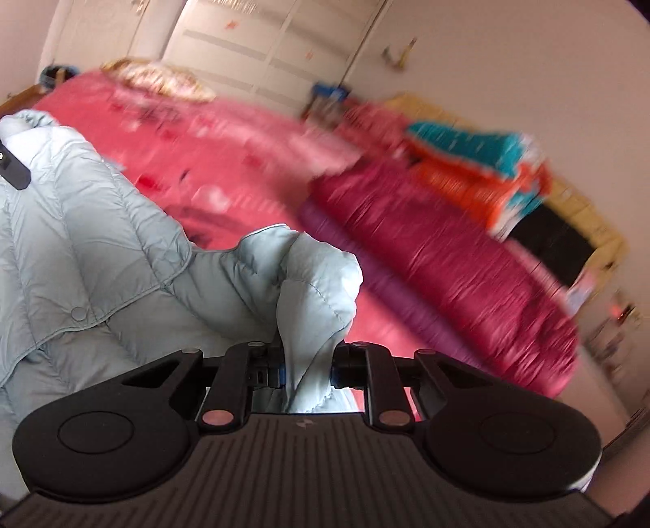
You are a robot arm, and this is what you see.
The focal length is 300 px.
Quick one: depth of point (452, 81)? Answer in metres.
1.66 m
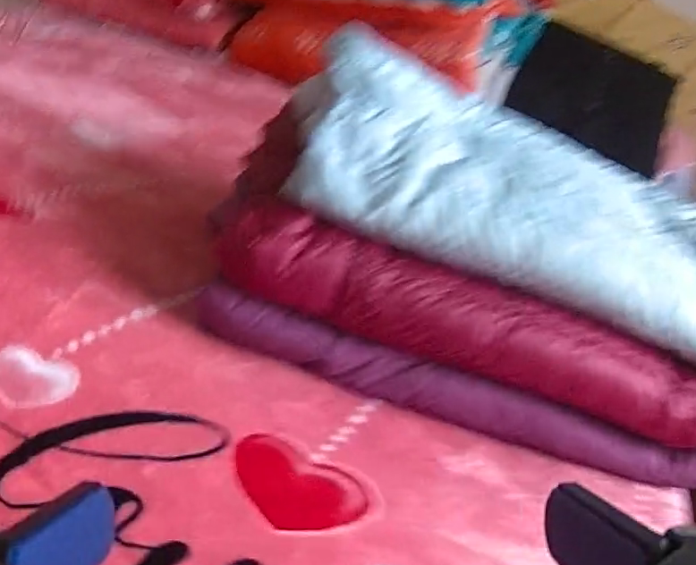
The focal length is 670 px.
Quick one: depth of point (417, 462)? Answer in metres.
0.45 m
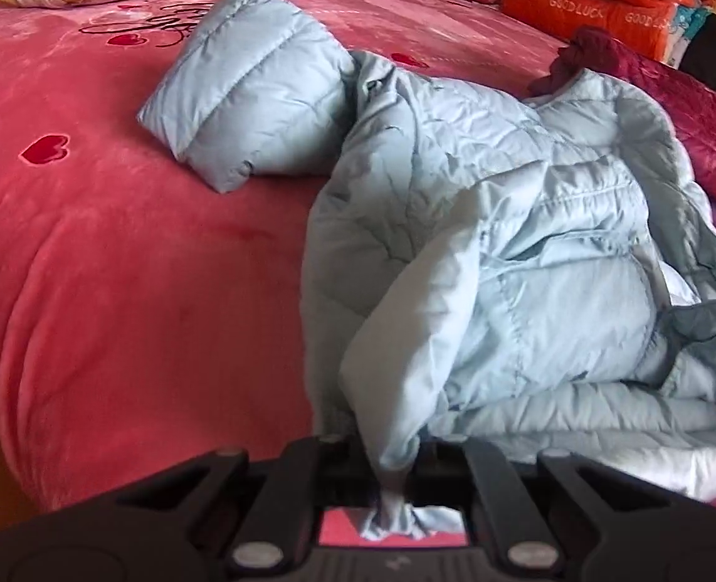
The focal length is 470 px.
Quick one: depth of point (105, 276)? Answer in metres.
0.23 m
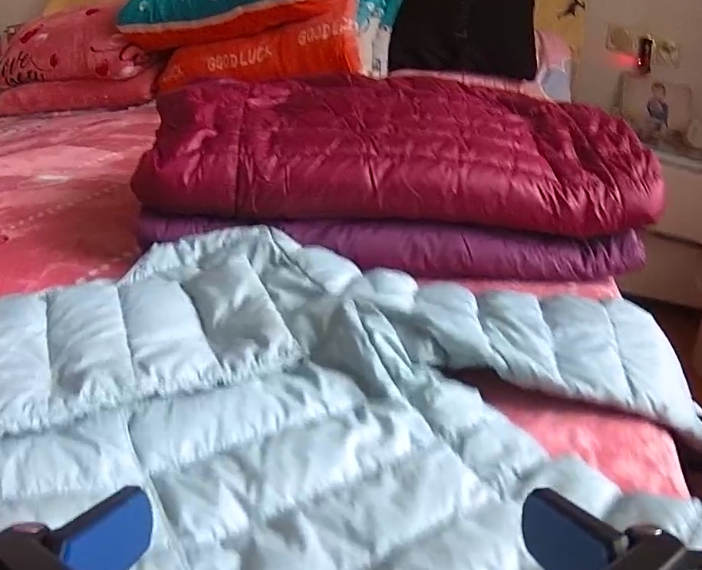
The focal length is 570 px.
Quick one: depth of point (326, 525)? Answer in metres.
0.22 m
